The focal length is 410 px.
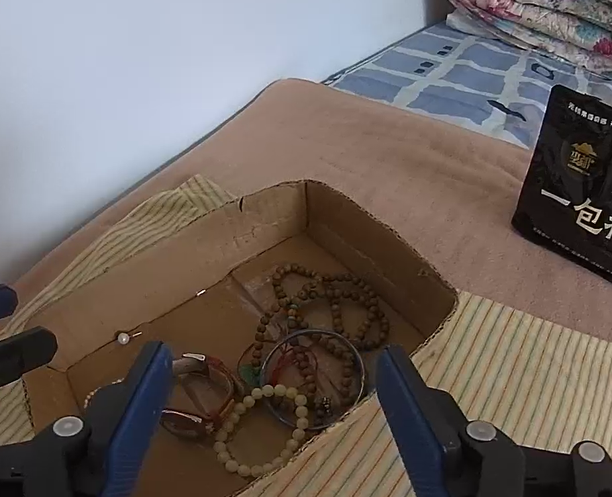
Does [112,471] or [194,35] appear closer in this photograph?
[112,471]

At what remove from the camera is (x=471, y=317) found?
303mm

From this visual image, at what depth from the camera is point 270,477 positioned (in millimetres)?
174

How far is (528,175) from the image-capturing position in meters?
0.34

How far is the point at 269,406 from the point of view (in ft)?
0.82

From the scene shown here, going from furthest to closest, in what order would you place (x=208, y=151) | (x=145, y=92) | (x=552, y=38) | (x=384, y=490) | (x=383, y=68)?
(x=552, y=38)
(x=383, y=68)
(x=208, y=151)
(x=145, y=92)
(x=384, y=490)

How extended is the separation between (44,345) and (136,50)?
35.5 centimetres

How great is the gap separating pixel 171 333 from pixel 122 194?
232mm

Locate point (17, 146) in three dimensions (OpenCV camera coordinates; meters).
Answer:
(-0.278, -0.099, 0.315)

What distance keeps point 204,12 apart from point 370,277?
1.232 ft

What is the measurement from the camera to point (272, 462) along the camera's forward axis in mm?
227

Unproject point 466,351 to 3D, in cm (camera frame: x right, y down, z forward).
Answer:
(12.1, 7.7, 28.3)

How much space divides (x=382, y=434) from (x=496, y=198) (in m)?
0.29

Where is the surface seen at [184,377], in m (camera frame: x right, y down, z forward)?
(-0.084, 0.091, 0.266)

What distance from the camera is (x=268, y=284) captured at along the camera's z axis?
12.73 inches

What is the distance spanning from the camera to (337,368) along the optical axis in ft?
0.89

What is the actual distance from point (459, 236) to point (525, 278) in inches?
3.00

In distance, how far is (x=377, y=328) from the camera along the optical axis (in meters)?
0.29

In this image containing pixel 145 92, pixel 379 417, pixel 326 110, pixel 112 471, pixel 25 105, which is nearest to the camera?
pixel 112 471

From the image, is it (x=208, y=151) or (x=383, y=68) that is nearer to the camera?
(x=208, y=151)

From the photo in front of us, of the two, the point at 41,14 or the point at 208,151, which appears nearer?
the point at 41,14

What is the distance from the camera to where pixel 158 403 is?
98 mm

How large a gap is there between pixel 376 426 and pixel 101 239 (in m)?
0.31
